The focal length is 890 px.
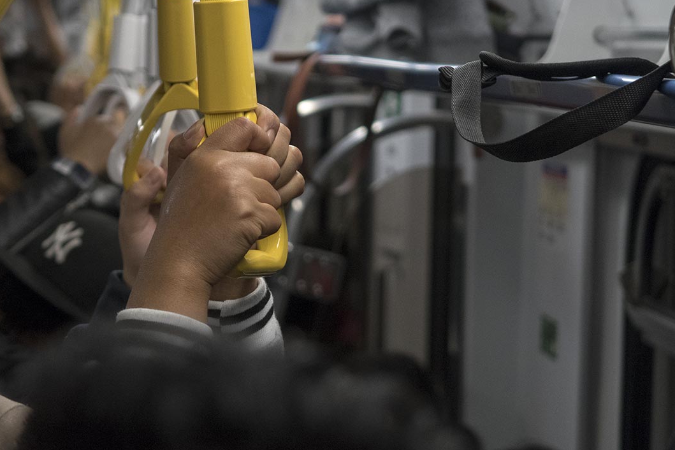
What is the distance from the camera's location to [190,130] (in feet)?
2.08

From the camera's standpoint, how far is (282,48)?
12.8 ft

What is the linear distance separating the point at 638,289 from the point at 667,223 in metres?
0.16

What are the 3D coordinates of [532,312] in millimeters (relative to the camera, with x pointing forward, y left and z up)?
(2655, -574, -258)

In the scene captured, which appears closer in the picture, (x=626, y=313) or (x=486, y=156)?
(x=626, y=313)

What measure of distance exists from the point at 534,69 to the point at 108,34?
1.74 metres

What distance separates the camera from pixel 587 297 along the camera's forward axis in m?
2.29

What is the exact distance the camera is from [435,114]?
247 cm

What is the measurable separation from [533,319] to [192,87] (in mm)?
2067

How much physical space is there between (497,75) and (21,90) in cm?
376

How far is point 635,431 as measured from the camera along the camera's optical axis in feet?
7.05

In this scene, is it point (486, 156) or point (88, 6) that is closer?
point (486, 156)

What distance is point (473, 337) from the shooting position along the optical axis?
9.42ft

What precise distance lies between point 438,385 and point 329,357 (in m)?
2.49

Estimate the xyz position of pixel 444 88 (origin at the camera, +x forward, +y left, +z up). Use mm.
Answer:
(713, -85, 109)

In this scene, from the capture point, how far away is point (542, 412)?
2.56 meters

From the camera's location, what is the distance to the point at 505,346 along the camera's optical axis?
282cm

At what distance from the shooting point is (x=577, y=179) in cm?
225

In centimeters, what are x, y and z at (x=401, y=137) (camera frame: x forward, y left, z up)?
(343, -24, 33)

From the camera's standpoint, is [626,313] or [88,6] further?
[88,6]

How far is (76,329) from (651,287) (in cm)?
160

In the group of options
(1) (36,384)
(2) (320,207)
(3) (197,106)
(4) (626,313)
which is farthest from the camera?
(2) (320,207)

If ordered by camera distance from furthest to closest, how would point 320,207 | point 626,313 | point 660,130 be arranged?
point 320,207
point 626,313
point 660,130
